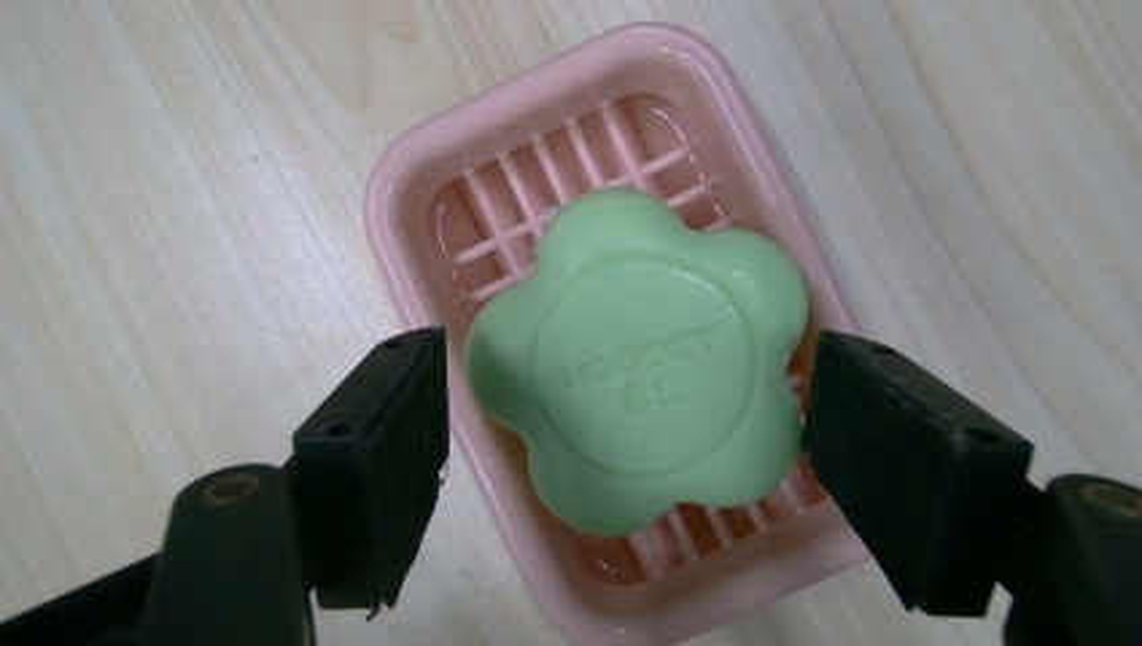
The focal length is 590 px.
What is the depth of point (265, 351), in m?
0.157
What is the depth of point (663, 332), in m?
0.100
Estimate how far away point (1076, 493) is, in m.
0.062
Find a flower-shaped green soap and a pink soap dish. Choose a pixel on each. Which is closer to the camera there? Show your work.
Flower-shaped green soap: at (628, 353), depth ≈ 10.1 cm
Pink soap dish: at (628, 114), depth ≈ 13.2 cm
Depths: 10.1 < 13.2
Answer: flower-shaped green soap
